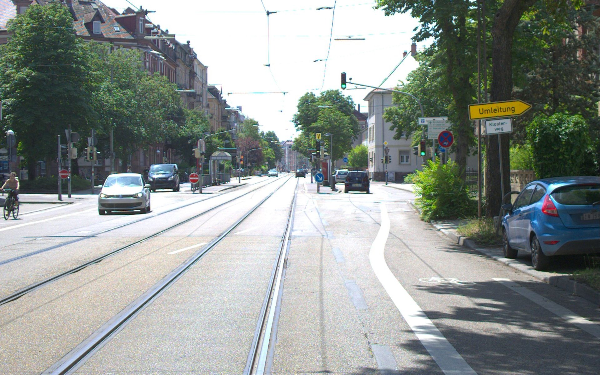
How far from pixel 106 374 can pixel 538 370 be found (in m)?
3.30

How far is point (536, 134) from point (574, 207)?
2526 centimetres

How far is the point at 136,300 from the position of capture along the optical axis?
12.1m

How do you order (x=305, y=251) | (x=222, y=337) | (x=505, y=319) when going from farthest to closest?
(x=305, y=251), (x=505, y=319), (x=222, y=337)

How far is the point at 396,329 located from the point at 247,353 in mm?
1956

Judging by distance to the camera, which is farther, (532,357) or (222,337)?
(222,337)

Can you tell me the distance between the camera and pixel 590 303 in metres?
13.0

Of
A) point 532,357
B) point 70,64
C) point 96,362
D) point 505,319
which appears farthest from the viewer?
point 70,64

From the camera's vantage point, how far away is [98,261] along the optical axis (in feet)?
57.0

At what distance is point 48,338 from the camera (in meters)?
9.46

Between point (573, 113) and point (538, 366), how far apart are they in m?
29.0

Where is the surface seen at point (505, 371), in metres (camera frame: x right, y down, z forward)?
(1.61, 1.44, 8.27)

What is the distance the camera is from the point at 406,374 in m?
7.90

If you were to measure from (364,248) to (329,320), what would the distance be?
31.4 ft

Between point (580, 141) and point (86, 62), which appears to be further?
point (86, 62)

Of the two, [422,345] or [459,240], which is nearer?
[422,345]

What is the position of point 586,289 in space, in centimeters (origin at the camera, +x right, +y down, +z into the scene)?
(371, 135, 1376)

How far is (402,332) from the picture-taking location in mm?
9951

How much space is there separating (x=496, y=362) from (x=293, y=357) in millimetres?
1622

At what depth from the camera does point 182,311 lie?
11.2 meters

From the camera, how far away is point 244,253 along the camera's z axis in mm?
18943

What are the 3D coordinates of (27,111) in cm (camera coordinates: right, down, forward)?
(-1895, -503, 7510)

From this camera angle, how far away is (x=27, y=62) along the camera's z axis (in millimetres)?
76057
